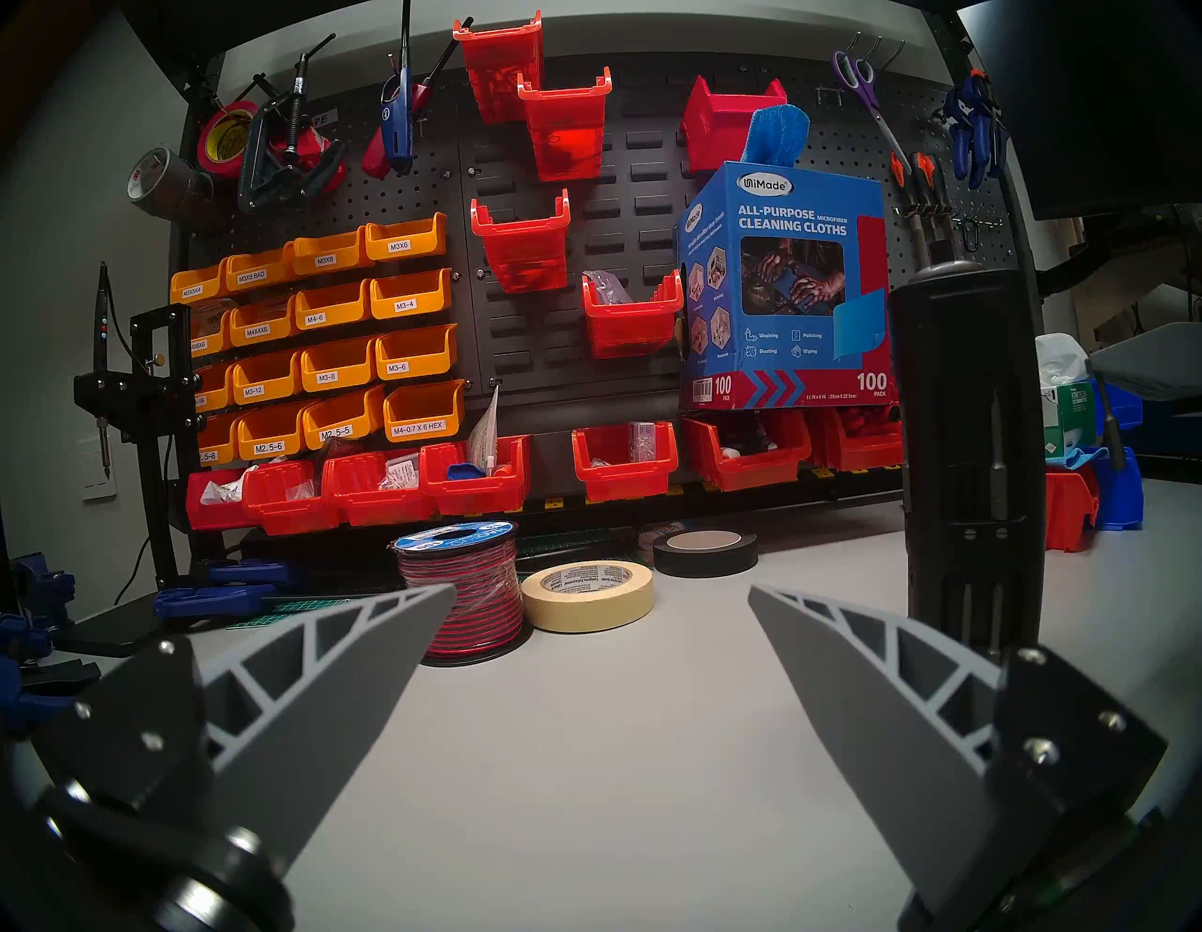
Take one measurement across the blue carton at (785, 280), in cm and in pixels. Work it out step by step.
Real span ≈ 23.3 cm
Opposite edges: (784, 168), (788, 406)
Span in pixels = √((788 - 784)² + (406 - 168)²) = 238 px
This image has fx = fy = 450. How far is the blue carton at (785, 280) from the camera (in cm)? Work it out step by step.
Distance = focal length · real span / span in pixels = 450 · 23.3 / 238 = 44.1 cm
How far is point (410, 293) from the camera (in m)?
0.58
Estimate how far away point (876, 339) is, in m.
0.44
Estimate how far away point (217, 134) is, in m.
0.48
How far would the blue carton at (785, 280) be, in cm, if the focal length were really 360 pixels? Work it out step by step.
Distance = focal length · real span / span in pixels = 360 · 23.3 / 238 = 35.2 cm
